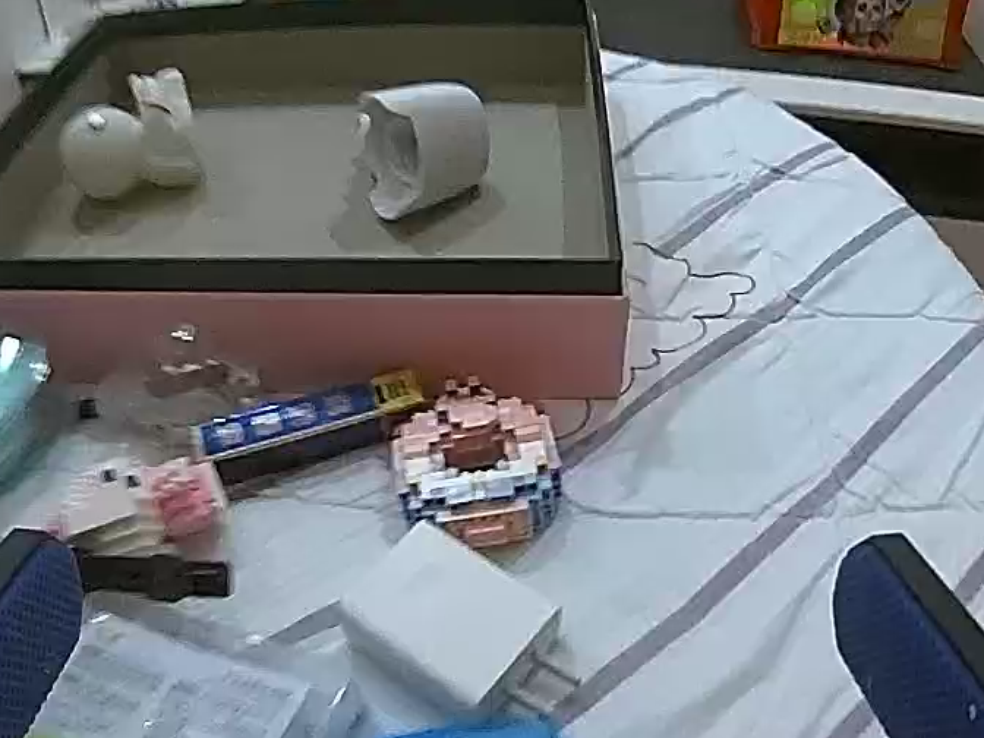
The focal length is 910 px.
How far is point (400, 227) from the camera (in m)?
0.397
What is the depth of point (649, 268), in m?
0.369
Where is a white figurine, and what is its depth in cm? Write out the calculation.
Location: (172, 164)
Opposite edges: (156, 72), (173, 187)
Apparent size = √((173 − 156)² + (187 − 72)²) = 116 px
Real size ≈ 5.6 cm
Distance from the camera = focal length × real size / apparent size = 910 × 5.6 / 116 = 43.9 cm
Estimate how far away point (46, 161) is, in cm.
42.8
